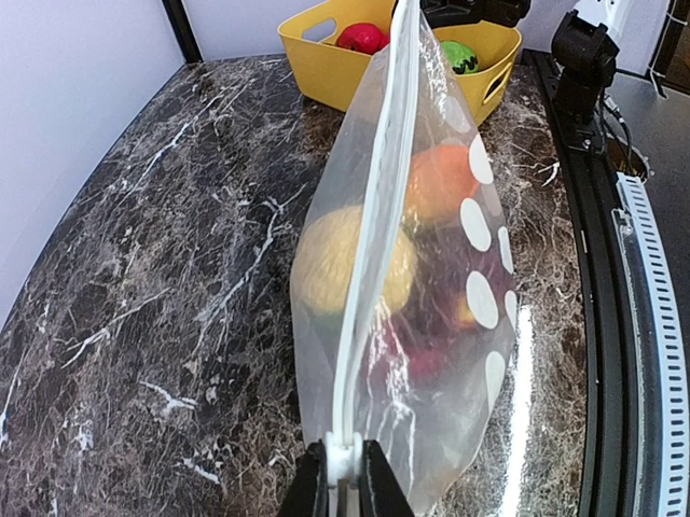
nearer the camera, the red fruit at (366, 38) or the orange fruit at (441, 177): The orange fruit.
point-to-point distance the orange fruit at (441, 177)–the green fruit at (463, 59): 37.7 cm.
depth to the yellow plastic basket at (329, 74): 43.5 cm.
